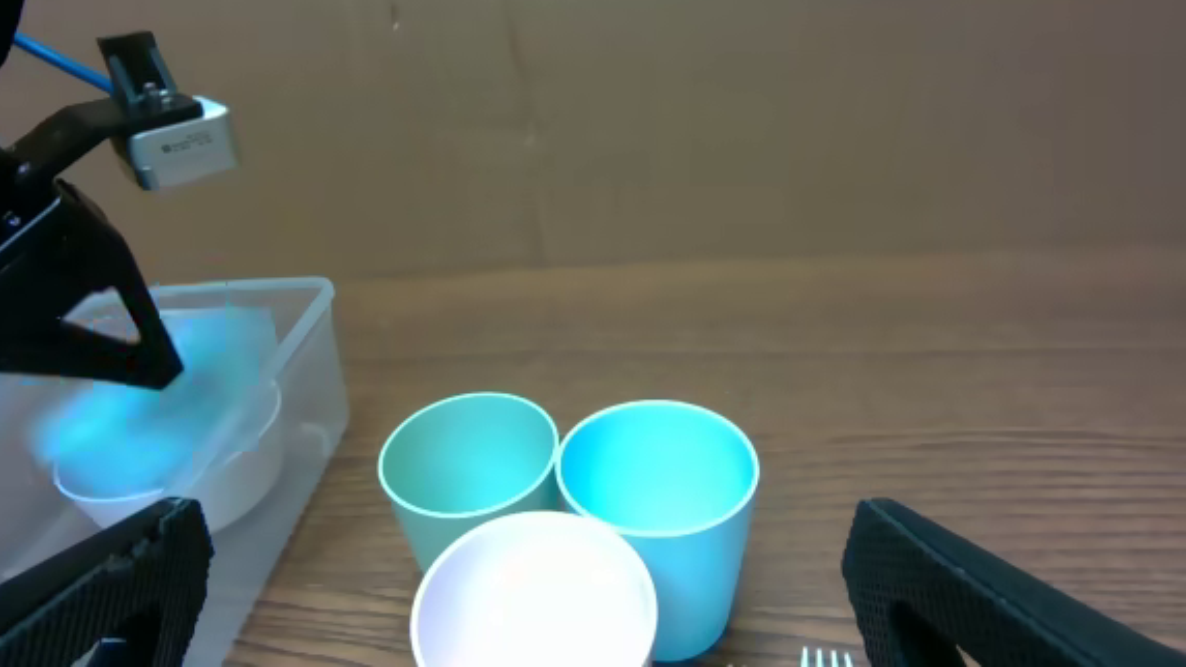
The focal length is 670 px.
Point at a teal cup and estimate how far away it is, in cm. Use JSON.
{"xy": [659, 471], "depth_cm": 29.6}
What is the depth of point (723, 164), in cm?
56.6
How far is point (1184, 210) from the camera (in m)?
0.52
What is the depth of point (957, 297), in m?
0.50
